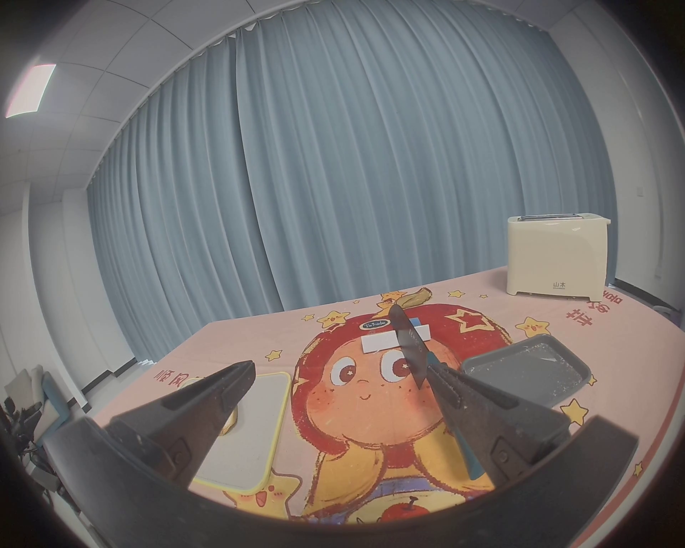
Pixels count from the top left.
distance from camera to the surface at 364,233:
0.97 m
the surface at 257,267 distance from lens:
1.04 m
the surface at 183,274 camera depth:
1.18 m
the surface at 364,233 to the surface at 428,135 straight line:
0.63 m
